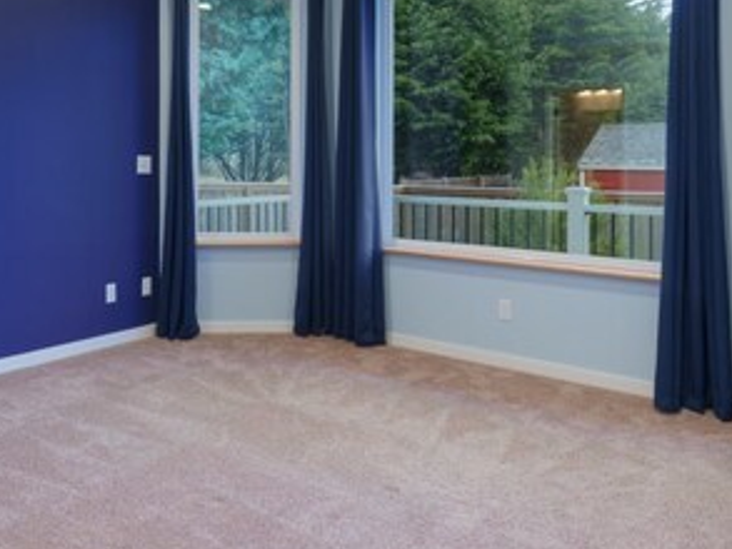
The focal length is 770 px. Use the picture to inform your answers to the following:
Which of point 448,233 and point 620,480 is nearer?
point 620,480

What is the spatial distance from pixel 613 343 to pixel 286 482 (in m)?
2.10

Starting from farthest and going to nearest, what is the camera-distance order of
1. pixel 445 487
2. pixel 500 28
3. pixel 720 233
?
pixel 500 28 → pixel 720 233 → pixel 445 487

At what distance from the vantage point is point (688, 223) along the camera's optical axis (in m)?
3.84

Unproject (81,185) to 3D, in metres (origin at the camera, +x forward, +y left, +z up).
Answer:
(4.23, 1.65, 0.51)

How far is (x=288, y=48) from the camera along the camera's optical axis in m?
4.97

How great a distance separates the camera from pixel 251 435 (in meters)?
3.25

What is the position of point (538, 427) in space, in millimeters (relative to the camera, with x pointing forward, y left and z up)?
(3591, -705, -642)

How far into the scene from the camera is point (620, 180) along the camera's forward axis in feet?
14.1

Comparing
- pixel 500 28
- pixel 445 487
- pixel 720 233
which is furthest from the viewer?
pixel 500 28

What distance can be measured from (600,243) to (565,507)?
6.27 feet

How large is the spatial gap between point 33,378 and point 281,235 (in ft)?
6.10

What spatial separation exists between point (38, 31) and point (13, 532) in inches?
108

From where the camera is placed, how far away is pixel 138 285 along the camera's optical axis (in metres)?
4.66

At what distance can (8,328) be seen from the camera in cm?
390

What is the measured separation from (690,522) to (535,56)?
2620 mm

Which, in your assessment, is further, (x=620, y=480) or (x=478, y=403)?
(x=478, y=403)

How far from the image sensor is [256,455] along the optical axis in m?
3.05

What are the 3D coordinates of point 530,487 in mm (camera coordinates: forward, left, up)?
(2961, -549, -737)

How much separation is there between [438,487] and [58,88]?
286cm

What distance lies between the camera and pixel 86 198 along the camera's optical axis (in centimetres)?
426

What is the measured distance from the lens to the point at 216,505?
261cm
